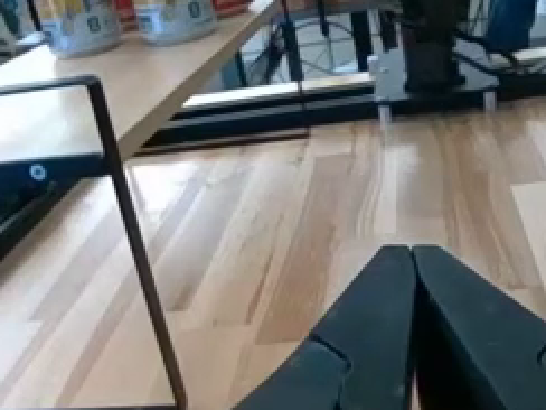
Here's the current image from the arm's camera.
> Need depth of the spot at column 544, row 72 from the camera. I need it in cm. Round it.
71
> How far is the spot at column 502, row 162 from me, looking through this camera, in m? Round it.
0.59
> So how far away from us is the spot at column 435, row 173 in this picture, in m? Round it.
0.60
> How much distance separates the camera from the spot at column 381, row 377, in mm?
66
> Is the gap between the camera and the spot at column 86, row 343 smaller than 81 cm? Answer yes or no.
yes
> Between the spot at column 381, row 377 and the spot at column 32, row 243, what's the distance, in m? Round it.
0.60
